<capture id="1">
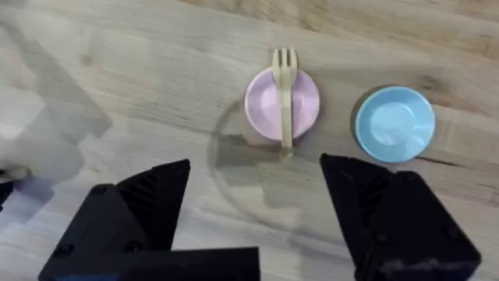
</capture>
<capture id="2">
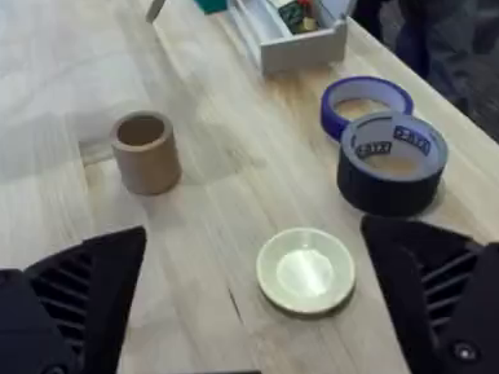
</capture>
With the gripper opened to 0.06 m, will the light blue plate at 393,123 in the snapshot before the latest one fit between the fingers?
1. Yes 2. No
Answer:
2
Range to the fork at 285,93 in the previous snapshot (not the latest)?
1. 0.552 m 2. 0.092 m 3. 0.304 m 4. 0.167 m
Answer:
3
